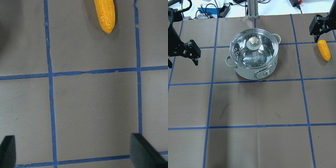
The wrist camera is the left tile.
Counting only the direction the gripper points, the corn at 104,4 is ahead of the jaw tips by 0.306 m.
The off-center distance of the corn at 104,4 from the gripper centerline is 0.098 m to the right.
